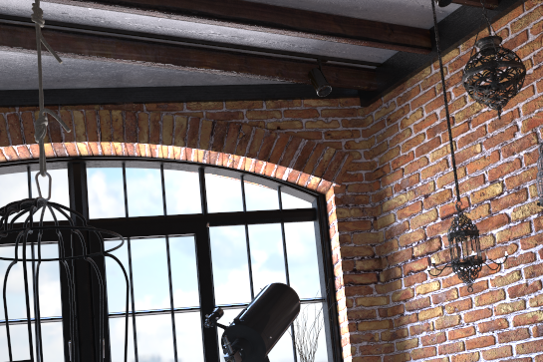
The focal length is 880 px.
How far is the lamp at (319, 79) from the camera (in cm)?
476.3
